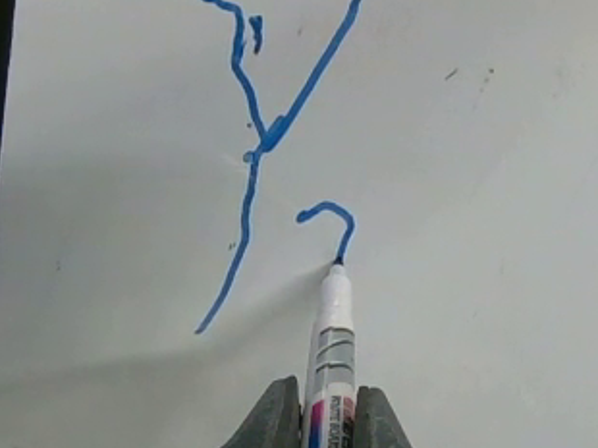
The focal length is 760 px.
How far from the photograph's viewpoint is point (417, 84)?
18.7 cm

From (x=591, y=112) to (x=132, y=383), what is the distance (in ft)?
0.475

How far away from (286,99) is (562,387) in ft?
0.473

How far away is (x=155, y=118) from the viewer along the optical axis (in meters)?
0.176

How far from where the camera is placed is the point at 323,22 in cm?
17.5

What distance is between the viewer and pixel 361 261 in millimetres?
207

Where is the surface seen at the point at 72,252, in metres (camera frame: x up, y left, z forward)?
(-0.007, 0.054, 0.187)

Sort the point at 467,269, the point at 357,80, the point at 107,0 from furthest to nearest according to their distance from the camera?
the point at 467,269, the point at 357,80, the point at 107,0

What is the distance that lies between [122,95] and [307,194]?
5.0cm

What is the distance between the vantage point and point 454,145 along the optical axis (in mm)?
197

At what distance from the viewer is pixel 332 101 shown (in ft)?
0.605

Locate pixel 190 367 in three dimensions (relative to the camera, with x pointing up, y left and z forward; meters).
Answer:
(-0.040, 0.030, 0.210)

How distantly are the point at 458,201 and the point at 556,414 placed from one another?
102mm

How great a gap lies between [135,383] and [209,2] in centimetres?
10.2

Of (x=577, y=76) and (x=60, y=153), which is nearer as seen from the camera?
(x=60, y=153)

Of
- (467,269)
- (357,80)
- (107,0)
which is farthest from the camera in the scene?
(467,269)

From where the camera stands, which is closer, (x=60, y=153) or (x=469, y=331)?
(x=60, y=153)

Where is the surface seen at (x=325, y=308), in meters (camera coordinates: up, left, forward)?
(-0.020, -0.006, 0.180)

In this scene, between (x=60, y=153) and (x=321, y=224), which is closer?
(x=60, y=153)

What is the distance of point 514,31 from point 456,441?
0.449ft

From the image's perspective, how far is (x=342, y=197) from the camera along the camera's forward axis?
0.197 metres

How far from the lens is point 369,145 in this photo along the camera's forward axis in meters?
0.192

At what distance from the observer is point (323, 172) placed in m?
0.192
